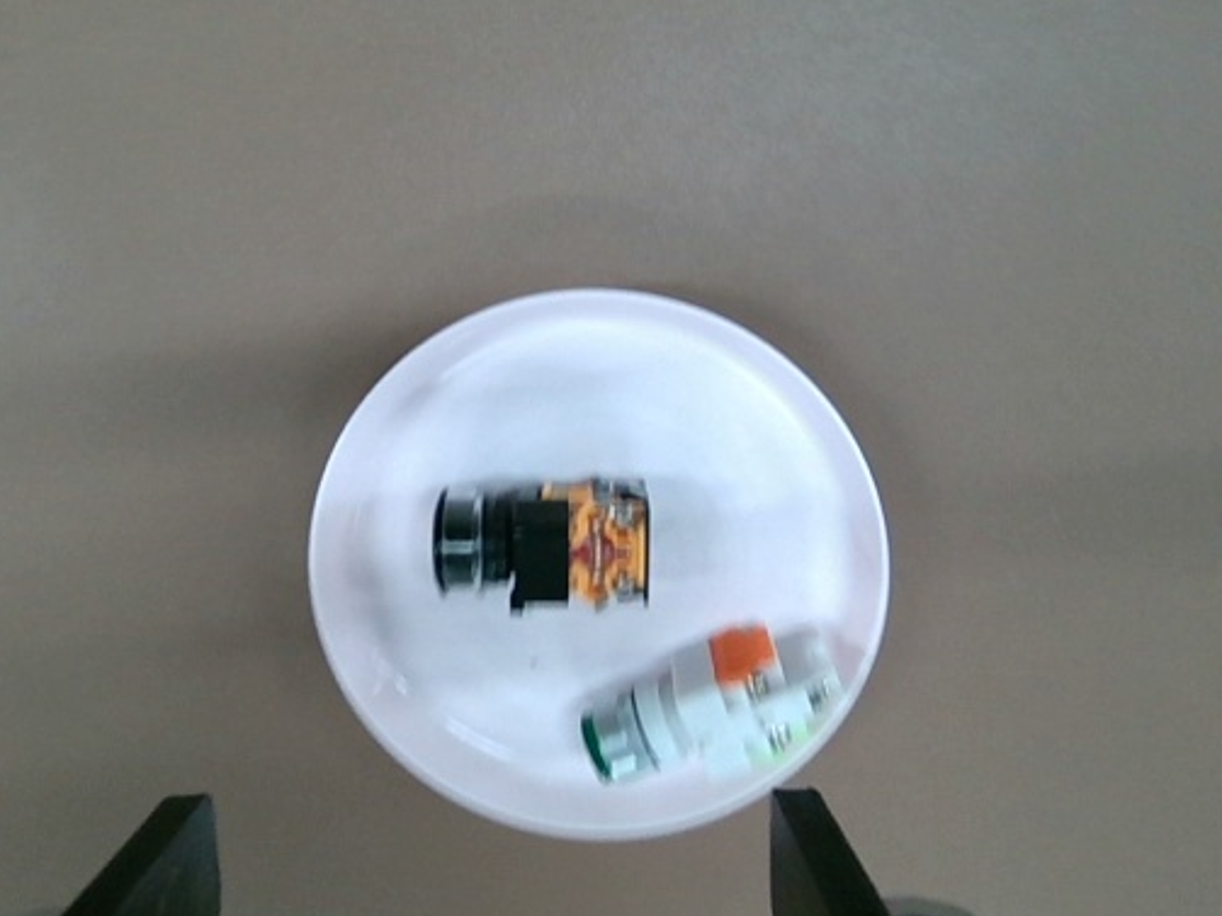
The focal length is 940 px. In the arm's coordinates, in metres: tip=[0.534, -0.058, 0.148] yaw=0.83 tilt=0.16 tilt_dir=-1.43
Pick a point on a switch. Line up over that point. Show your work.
Switch: pixel (542, 547)
Going straight down, the gripper lands at: (556, 562)
Gap right in the image ≈ -0.005 m
Gap up in the image ≈ 0.004 m
Image right, in the arm's axes = (cos(yaw), sin(yaw)) = (cos(0.83), sin(0.83)) = (0.675, 0.738)
Image up, in the arm's axes = (-sin(yaw), cos(yaw)) = (-0.738, 0.675)
Move = gap right × image right + gap up × image up = -0.005 × (0.675, 0.738) + 0.004 × (-0.738, 0.675) = (-0.006, -0.001) m
Target = tip + move = (0.534, -0.058) + (-0.006, -0.001) = (0.528, -0.059) m
Length of the move = √((-0.006)² + (-0.001)²) = 0.006 m
Lined up already (within 0.02 m)? 0.006 < 0.02, so yes
